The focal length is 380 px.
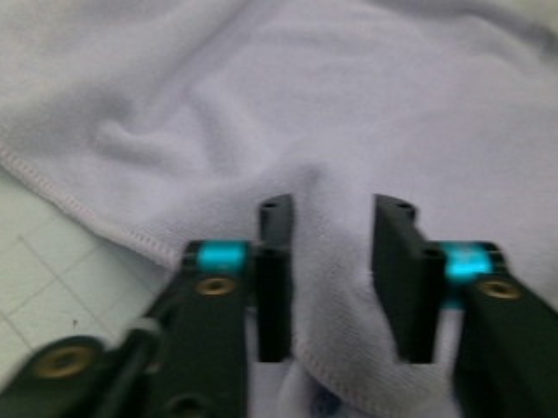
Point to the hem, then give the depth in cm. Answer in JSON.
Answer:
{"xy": [40, 187], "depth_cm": 16.4}

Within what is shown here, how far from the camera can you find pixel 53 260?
147mm

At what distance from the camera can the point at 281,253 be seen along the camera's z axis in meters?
0.077

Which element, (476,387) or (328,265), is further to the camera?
(328,265)

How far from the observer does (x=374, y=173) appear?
0.176 meters

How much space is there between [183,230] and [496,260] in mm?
96

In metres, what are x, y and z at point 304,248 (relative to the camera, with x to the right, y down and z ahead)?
(0.009, 0.014, 0.131)

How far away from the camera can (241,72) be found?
0.215 metres

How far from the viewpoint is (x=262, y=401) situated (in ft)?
0.347

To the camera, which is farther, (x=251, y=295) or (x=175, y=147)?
(x=175, y=147)

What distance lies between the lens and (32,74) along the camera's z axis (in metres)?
0.202

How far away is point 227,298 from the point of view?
0.067 m

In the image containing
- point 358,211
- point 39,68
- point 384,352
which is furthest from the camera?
point 39,68

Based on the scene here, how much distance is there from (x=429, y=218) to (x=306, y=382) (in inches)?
3.83

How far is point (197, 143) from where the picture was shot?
0.604 feet

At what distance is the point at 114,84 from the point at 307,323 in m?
0.160

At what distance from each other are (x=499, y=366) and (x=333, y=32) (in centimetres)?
23.6

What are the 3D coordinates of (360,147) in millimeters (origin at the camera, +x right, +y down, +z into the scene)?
(40, -30, 184)
